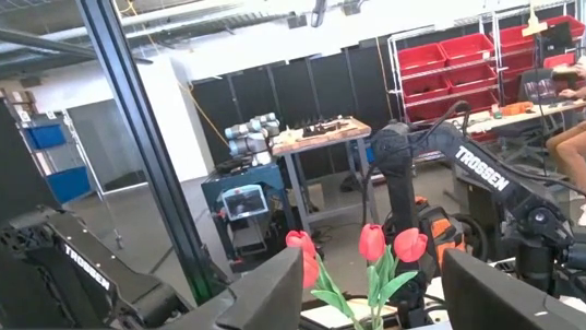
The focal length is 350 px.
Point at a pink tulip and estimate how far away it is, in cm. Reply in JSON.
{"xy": [373, 244], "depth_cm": 47.0}
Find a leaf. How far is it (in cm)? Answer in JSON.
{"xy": [392, 285], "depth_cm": 49.8}
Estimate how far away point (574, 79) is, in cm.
342.9
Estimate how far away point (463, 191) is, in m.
2.572
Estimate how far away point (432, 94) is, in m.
3.739
